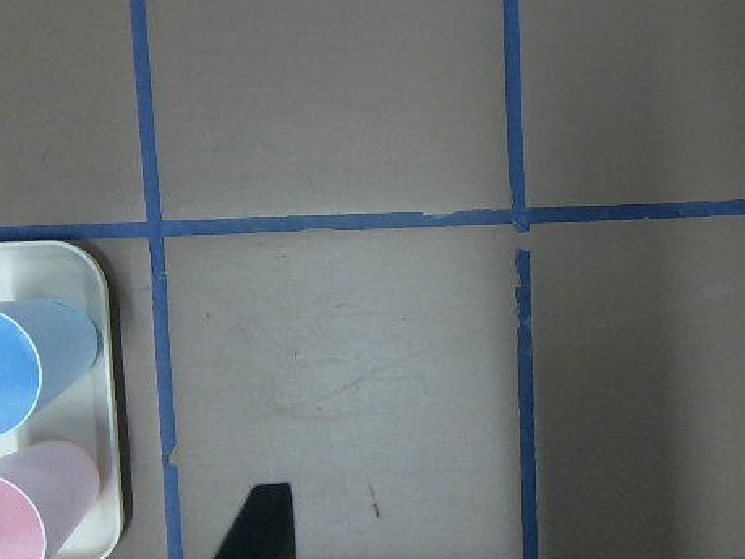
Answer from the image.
Moving forward 22 centimeters along where it's aimed, does the hand stay short of the cup at (8, 354)? Answer yes or no. Answer: yes
Give the lateral move that would center the gripper on the cup at (8, 354). Reply in plain English. Answer: The lateral offset of the cup at (8, 354) from the gripper fingertips is 30.6 centimeters left.
